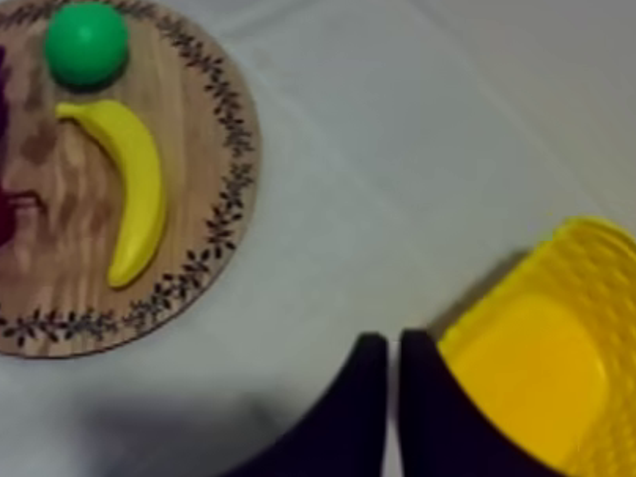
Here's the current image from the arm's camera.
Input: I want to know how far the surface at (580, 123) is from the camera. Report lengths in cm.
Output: ~54.3 centimeters.
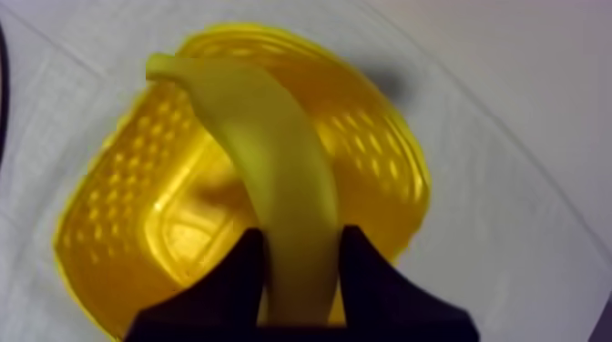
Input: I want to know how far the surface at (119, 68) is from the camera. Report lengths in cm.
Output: ~25.9 centimeters.
